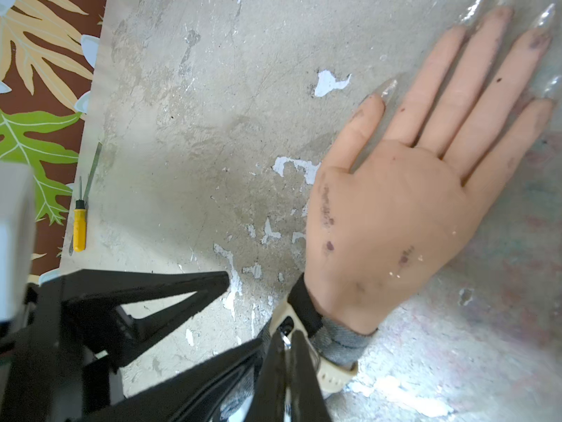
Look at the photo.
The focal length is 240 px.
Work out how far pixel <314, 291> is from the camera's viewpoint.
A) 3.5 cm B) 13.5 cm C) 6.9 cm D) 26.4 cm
B) 13.5 cm
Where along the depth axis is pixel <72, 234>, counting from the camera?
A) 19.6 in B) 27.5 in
A) 19.6 in
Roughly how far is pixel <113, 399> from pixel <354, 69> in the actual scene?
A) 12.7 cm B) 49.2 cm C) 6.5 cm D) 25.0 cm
D) 25.0 cm
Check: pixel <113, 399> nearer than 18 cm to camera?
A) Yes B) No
A) Yes
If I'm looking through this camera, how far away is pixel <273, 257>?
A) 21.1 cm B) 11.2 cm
A) 21.1 cm
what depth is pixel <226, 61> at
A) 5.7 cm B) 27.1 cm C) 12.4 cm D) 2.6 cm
B) 27.1 cm
